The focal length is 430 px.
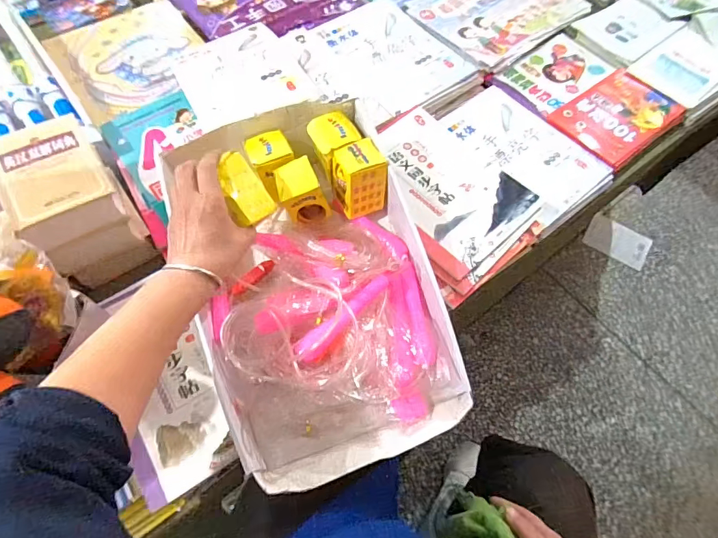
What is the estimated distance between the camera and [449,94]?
719 millimetres

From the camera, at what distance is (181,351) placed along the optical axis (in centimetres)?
52.1

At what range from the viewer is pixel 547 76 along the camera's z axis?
2.595 feet

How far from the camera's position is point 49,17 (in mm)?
822

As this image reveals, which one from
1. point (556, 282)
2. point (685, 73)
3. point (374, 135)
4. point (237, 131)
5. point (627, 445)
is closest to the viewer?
point (237, 131)

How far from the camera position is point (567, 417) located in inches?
41.10

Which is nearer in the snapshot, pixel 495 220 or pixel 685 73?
pixel 495 220

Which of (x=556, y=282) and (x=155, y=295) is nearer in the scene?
(x=155, y=295)

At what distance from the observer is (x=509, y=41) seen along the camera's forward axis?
2.598 feet

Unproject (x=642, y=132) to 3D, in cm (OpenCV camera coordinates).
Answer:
(46.4, -22.4, 69.9)

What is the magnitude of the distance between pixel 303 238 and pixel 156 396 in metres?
0.250

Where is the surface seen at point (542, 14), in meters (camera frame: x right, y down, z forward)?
(0.352, -0.487, 0.819)

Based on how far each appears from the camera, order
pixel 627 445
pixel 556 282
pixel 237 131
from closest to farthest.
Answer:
pixel 237 131 < pixel 627 445 < pixel 556 282

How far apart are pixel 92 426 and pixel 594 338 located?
3.842ft

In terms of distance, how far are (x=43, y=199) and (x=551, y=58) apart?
0.852 m

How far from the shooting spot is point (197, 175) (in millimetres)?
424

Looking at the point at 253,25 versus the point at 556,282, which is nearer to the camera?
the point at 253,25

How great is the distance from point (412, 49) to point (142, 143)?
48.4cm

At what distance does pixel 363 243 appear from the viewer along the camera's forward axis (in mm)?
538

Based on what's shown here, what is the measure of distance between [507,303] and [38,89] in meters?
1.100

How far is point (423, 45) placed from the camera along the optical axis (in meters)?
0.762

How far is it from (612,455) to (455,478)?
1.316ft

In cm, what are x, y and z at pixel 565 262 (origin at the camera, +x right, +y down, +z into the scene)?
(59.4, -2.0, 123.2)
